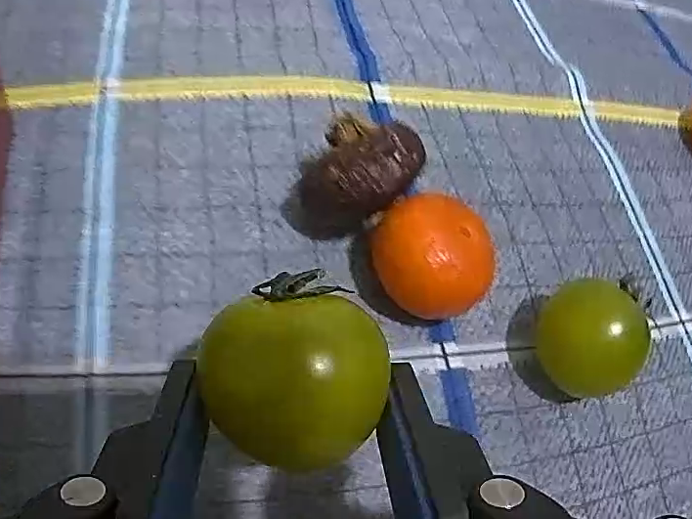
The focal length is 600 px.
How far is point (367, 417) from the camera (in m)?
0.106
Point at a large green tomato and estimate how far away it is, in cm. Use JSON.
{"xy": [294, 364], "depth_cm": 10.3}
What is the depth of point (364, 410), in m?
0.105
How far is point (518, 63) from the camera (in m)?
0.261
